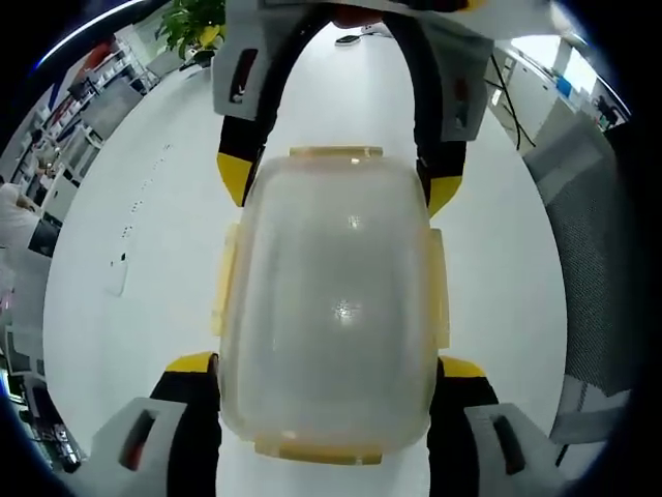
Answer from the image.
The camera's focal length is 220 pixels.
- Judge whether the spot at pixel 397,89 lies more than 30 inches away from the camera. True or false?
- false
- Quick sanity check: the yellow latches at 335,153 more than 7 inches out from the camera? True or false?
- false
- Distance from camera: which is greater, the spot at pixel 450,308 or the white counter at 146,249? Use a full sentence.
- As for the spot at pixel 450,308 and the white counter at 146,249, the farther away is the white counter at 146,249.
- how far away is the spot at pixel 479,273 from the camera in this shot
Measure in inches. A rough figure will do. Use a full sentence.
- From where the picture was taken, the spot at pixel 479,273 is about 6 inches away.
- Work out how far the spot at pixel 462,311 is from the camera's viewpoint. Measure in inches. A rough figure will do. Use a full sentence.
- The range from the camera to the spot at pixel 462,311 is 6 inches.
